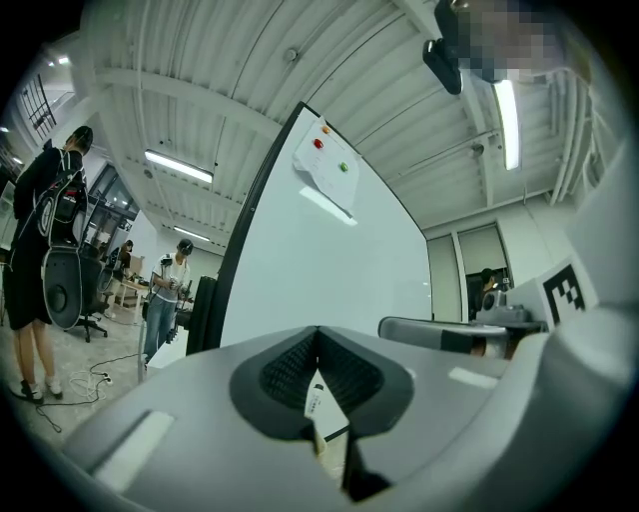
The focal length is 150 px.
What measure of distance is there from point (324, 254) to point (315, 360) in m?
0.205

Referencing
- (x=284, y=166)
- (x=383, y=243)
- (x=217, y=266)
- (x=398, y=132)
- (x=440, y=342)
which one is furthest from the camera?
(x=217, y=266)

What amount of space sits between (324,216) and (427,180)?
2127 mm

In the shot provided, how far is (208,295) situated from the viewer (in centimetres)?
14.5

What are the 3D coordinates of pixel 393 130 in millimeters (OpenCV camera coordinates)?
(748, -1256, 1162)

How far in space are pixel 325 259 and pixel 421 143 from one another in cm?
185.3

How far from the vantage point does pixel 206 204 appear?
2.661 meters

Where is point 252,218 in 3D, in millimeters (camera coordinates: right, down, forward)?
(-98, -54, 205)

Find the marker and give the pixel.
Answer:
[314,401]

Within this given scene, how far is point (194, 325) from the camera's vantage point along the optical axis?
0.129 metres

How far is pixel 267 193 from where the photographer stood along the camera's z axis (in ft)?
0.748

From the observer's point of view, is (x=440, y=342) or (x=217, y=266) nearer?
(x=440, y=342)

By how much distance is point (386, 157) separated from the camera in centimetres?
147.8

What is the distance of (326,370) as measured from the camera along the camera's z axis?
0.312 feet

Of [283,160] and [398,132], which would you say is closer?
[283,160]

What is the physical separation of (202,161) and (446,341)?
2.868 meters

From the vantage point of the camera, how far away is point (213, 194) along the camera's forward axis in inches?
95.30

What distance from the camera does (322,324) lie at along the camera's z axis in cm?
25.6
